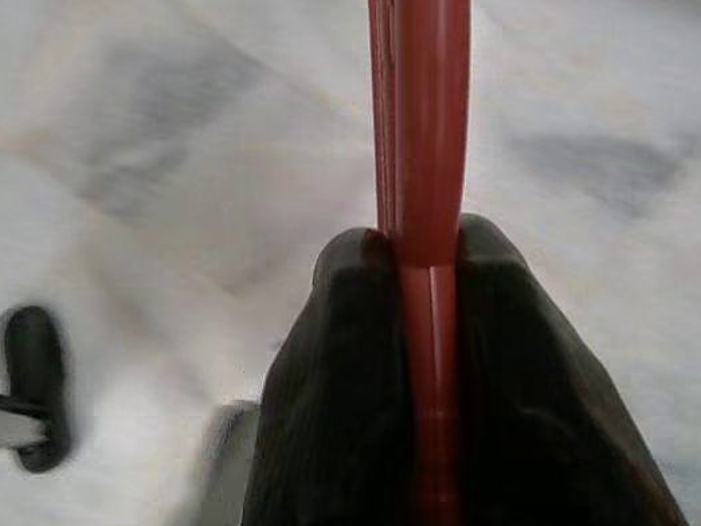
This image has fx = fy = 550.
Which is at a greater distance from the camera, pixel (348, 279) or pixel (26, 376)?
pixel (26, 376)
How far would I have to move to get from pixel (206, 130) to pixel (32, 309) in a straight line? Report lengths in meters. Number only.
0.282
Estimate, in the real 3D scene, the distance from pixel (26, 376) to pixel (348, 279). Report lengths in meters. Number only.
0.616
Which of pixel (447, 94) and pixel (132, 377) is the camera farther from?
pixel (132, 377)
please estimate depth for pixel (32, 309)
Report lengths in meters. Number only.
0.596
